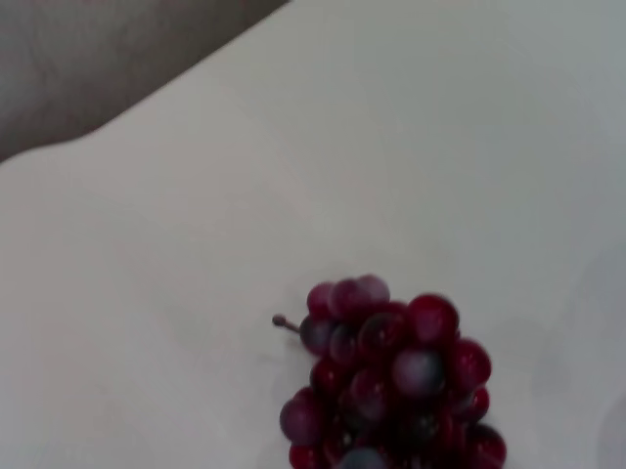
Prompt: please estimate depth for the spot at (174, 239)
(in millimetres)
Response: The spot at (174, 239) sits about 309 millimetres away.

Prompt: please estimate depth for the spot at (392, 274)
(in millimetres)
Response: The spot at (392, 274) sits about 277 millimetres away.

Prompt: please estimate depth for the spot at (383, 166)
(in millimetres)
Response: The spot at (383, 166) sits about 309 millimetres away.

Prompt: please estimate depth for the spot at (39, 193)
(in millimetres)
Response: The spot at (39, 193) sits about 344 millimetres away.

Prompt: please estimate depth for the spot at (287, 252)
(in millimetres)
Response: The spot at (287, 252) sits about 293 millimetres away.

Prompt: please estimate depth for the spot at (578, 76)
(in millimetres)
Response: The spot at (578, 76) sits about 317 millimetres away.

